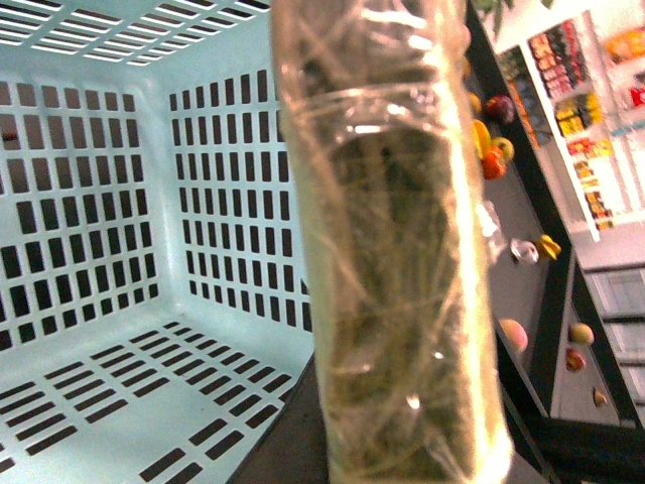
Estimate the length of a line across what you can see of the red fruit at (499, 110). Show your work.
Physical size ≈ 8.3 cm
Edges: (499, 95), (499, 122)
Apparent size = 122 − 95 = 27 px
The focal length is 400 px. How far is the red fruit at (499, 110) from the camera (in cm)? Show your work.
Depth = focal length × physical size ÷ apparent size = 400 × 8.3 ÷ 27 = 123.0 cm
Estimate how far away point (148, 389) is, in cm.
26.6
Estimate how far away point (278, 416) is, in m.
0.071
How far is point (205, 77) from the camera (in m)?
0.288
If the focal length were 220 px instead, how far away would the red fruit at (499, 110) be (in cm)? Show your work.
Depth = focal length × physical size ÷ apparent size = 220 × 8.3 ÷ 27 = 67.6 cm
